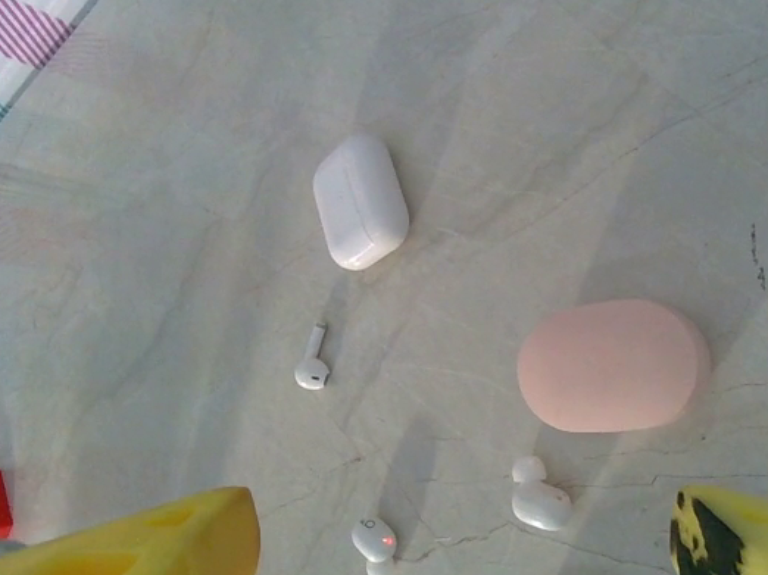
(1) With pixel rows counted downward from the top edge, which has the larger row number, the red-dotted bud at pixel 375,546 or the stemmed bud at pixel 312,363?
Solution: the red-dotted bud
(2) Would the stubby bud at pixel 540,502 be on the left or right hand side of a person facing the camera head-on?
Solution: left
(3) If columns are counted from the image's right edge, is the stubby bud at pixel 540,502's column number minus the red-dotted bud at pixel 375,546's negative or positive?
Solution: negative
